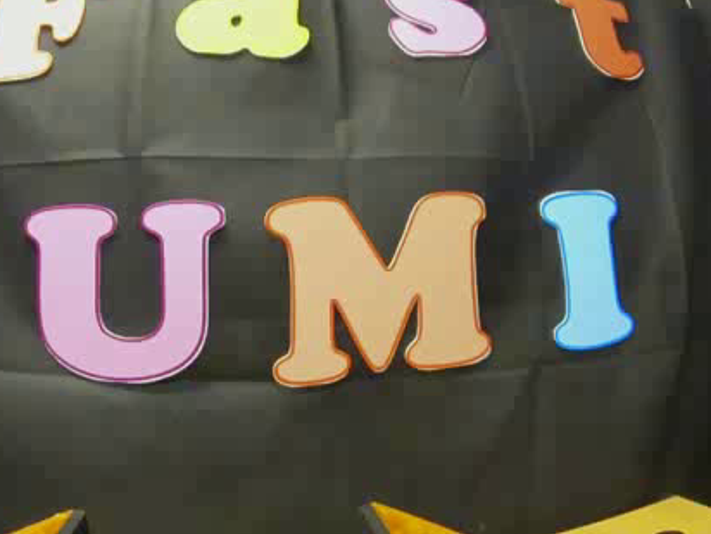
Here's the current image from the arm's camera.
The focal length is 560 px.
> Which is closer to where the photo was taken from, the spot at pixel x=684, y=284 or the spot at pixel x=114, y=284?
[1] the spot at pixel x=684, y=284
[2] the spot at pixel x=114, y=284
[2]
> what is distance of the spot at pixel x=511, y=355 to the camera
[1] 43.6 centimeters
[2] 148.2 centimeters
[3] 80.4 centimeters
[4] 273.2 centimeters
[3]
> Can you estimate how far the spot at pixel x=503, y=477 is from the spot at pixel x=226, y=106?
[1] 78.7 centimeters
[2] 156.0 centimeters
[1]
